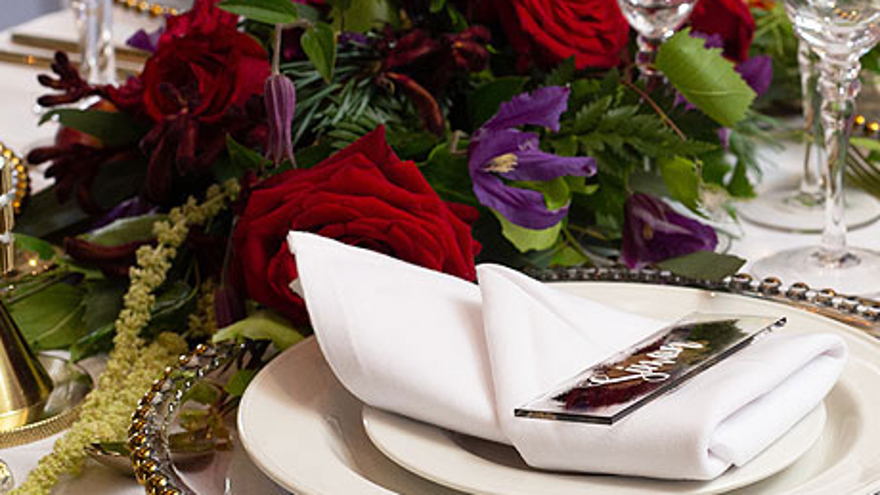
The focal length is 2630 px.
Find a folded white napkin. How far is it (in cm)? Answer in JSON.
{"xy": [534, 356], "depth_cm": 98.5}
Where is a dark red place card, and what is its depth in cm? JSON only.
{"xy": [649, 369], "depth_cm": 97.2}
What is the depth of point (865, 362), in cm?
102.4
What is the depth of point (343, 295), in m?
1.002
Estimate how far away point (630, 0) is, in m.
1.220
